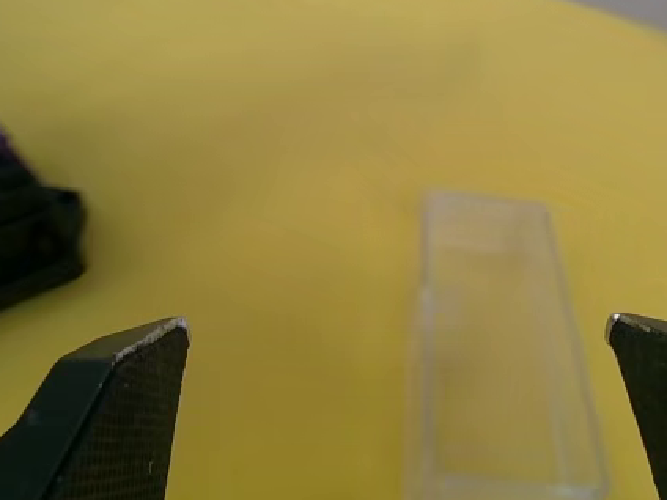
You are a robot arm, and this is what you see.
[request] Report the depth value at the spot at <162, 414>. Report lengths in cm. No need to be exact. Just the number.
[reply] 9
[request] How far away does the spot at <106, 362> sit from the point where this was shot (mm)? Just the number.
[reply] 74
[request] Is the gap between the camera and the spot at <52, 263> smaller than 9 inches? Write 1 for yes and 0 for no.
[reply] 1
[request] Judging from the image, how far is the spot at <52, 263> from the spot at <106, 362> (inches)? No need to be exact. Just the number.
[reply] 4
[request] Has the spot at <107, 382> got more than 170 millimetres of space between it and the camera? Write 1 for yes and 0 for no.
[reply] 0
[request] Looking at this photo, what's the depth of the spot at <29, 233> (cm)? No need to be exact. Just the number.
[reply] 15
